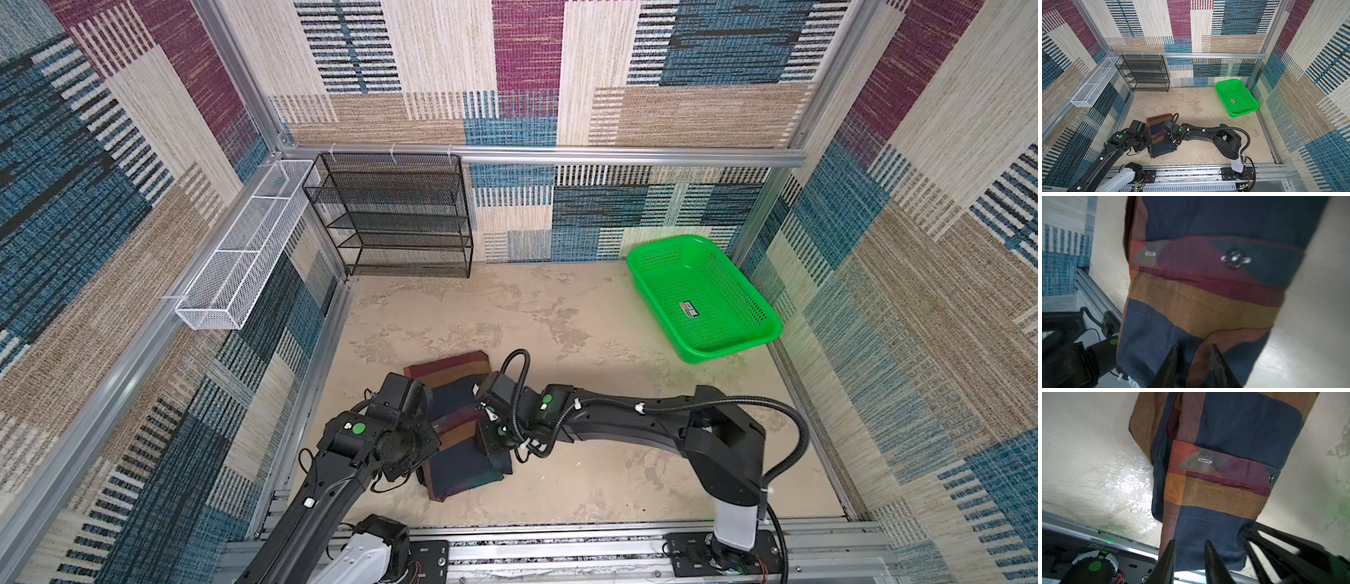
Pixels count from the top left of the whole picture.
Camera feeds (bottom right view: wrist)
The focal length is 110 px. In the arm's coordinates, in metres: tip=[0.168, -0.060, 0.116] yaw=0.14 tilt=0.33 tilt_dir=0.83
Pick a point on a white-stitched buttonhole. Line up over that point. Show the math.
White-stitched buttonhole: at (1205, 460)
Spot straight below the gripper: (1179, 516)
Error right in the picture ~ 0.035 m
Error up in the picture ~ 0.067 m
Picture right, in the arm's axes = (cos(yaw), sin(yaw)) = (cos(0.14), sin(0.14)) = (0.990, 0.140)
Picture up, in the arm's axes = (-sin(yaw), cos(yaw)) = (-0.140, 0.990)
Move = error right * picture right + error up * picture up = 0.035 * (0.990, 0.140) + 0.067 * (-0.140, 0.990) = (0.025, 0.071) m
Goal = tip + move = (0.168, -0.060) + (0.025, 0.071) = (0.193, 0.011) m
Distance to move = sqrt(0.025**2 + 0.071**2) = 0.075 m
Lined up before the move (within 0.02 m)? 0.075 >= 0.02, so no
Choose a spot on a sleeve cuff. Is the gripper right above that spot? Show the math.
Sleeve cuff: at (1223, 465)
Spot straight below the gripper: (1179, 516)
Error right in the picture ~ 0.059 m
Error up in the picture ~ 0.060 m
Picture right, in the arm's axes = (cos(yaw), sin(yaw)) = (cos(0.14), sin(0.14)) = (0.990, 0.140)
Picture up, in the arm's axes = (-sin(yaw), cos(yaw)) = (-0.140, 0.990)
Move = error right * picture right + error up * picture up = 0.059 * (0.990, 0.140) + 0.060 * (-0.140, 0.990) = (0.050, 0.068) m
Goal = tip + move = (0.168, -0.060) + (0.050, 0.068) = (0.218, 0.008) m
Distance to move = sqrt(0.050**2 + 0.068**2) = 0.084 m
Lined up (within 0.02 m)? 0.084 >= 0.02, so no
